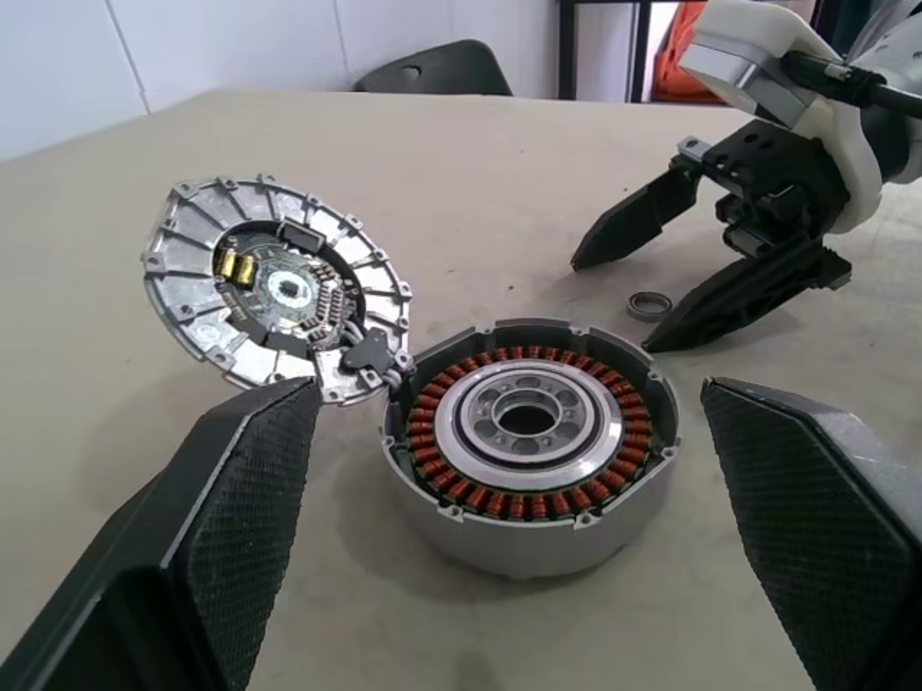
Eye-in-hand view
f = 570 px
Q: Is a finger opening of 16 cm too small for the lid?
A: no
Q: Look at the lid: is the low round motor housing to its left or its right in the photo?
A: right
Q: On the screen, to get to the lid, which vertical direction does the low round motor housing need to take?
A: up
